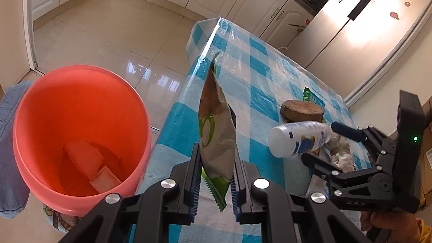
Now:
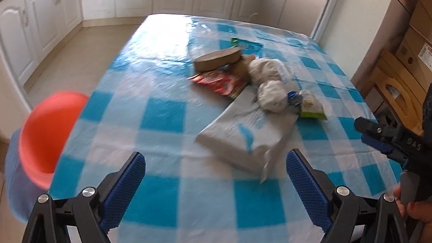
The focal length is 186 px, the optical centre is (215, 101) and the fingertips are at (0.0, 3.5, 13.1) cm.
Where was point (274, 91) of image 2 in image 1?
[348, 165]
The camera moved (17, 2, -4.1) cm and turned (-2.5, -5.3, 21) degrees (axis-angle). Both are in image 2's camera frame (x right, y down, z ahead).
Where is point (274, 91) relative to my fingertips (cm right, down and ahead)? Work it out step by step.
Match in image 1: (348, 165)
Lens distortion: too large to triangulate
Depth by eye ≈ 25.0 cm
Right of the camera ≈ 8.1 cm
Down from the camera ≈ -1.4 cm
From the fingertips = (right, down, depth) − fingertips = (8.1, -1.4, 25.0) − (0.0, 3.5, 13.1) = (8.1, -4.9, 11.9) cm
Between the fingers? no
